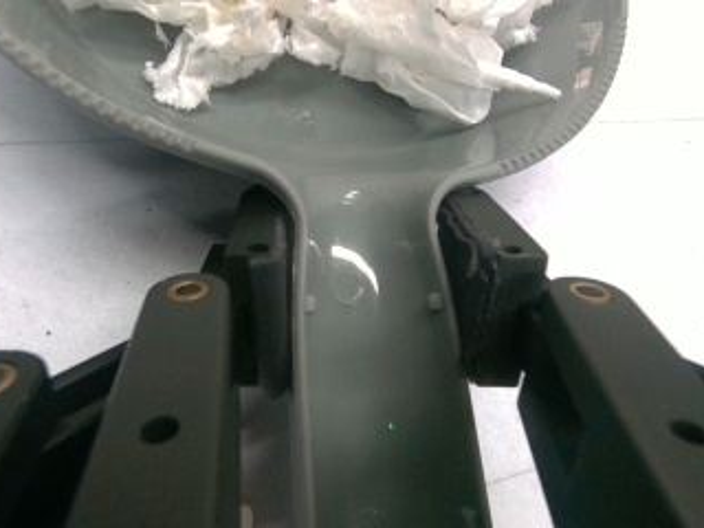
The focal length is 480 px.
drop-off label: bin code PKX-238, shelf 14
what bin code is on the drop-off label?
PKX-238
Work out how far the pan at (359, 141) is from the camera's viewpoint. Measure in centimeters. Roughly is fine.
11 cm
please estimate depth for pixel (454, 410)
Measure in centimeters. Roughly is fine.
8 cm
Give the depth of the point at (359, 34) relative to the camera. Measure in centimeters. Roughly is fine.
11 cm
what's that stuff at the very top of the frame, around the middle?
crumpled white tissue-like material
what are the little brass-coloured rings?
metal bushings on the gripper links
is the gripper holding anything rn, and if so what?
Yes, it's gripping the handle of a shiny grey scoop-like pan.
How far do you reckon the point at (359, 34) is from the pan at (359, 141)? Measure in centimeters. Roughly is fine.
2 cm
